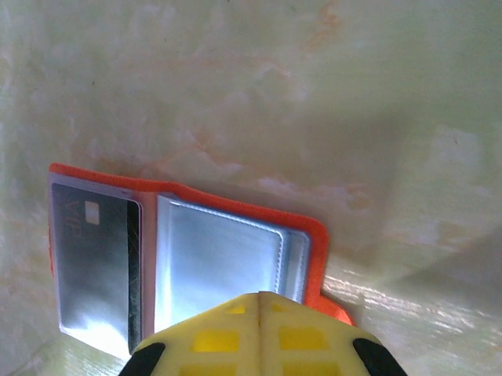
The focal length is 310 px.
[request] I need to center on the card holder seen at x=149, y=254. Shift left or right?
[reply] left
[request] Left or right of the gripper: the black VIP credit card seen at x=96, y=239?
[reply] left
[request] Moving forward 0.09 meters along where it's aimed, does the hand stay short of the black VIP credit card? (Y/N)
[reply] N.
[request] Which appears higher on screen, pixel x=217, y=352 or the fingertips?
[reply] The fingertips.
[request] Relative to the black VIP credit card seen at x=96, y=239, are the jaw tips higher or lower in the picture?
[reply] Lower.
